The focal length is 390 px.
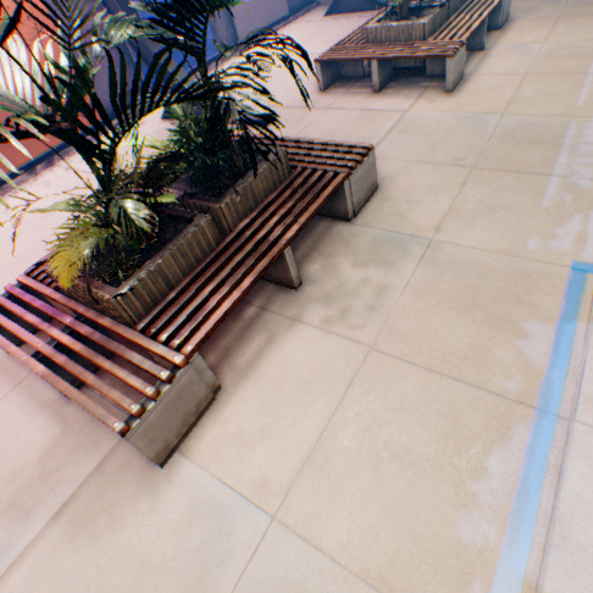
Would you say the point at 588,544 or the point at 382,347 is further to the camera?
the point at 382,347

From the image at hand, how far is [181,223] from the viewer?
12.5ft

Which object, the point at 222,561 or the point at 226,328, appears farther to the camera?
the point at 226,328

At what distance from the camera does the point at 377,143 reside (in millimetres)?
5813

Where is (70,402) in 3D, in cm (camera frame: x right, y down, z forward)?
(-210, 97, 375)

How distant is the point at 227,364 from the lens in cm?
362

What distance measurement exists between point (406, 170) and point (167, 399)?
4103 mm

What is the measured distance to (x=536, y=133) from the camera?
5.05 metres

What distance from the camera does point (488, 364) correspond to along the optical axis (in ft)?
9.95

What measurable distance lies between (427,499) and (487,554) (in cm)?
41

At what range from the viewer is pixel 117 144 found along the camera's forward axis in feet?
9.64

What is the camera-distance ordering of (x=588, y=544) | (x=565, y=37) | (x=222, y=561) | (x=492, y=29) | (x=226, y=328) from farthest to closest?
(x=492, y=29), (x=565, y=37), (x=226, y=328), (x=222, y=561), (x=588, y=544)

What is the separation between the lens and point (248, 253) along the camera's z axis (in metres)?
3.69

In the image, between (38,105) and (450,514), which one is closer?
(450,514)

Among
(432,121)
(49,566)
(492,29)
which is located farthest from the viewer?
(492,29)

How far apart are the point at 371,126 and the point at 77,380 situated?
17.9 feet

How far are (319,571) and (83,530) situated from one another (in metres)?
1.73

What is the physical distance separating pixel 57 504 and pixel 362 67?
8.27m

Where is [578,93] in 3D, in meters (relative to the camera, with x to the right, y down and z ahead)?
(4.18, -3.01, 5.52)

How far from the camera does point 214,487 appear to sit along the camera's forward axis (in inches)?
114

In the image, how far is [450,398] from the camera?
2.92 meters

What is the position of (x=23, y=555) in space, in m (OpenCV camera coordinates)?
(-1.92, 1.82, 2.89)

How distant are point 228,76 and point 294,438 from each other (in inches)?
116
